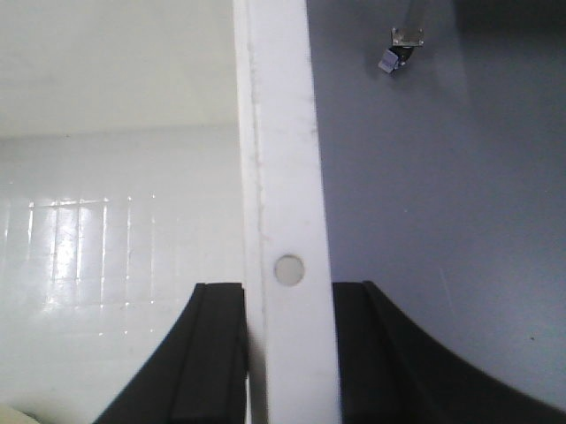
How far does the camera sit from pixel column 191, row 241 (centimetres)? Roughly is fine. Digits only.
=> 31
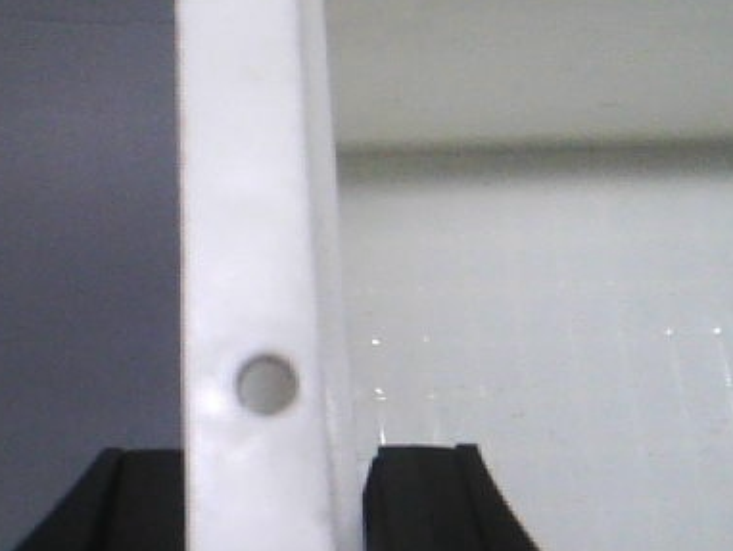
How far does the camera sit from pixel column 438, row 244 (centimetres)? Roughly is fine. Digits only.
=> 34
